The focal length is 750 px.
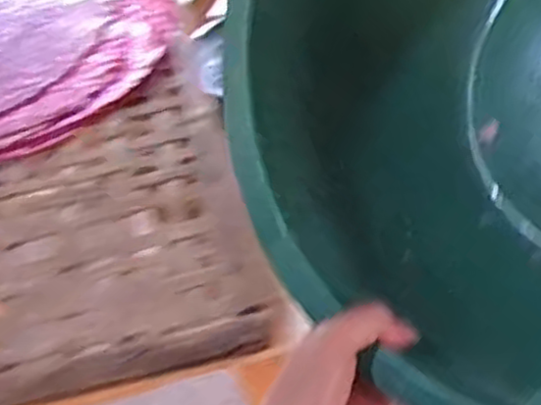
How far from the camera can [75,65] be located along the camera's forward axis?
848 millimetres

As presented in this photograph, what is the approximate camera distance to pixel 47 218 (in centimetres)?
66.8

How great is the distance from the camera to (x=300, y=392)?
36.2cm

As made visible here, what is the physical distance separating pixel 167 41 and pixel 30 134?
19.3cm

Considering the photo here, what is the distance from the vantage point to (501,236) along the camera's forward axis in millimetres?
542

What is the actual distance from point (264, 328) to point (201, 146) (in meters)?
0.242

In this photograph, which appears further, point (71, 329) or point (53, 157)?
point (53, 157)

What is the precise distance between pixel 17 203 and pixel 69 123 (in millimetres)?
117

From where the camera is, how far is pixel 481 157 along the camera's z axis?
1.816ft

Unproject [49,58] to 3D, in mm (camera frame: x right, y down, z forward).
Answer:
(-243, -160, 866)

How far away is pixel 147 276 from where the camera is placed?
1.957 feet

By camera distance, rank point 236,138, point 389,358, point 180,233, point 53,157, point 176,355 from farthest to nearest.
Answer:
point 53,157
point 180,233
point 176,355
point 236,138
point 389,358

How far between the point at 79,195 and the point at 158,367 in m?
0.221

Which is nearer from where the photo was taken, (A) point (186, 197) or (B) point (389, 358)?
(B) point (389, 358)

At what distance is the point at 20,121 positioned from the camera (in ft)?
2.585

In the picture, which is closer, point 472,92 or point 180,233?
point 472,92

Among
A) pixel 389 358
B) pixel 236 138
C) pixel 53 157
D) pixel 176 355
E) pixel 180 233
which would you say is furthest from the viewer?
pixel 53 157

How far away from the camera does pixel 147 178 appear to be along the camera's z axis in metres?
0.689

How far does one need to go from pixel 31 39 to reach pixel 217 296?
0.493m

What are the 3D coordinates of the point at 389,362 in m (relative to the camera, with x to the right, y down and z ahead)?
(0.061, 0.082, 0.379)

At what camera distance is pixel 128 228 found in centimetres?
64.0

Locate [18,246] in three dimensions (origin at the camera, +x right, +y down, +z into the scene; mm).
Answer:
(-207, 37, 646)

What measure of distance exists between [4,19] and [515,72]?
0.662 meters
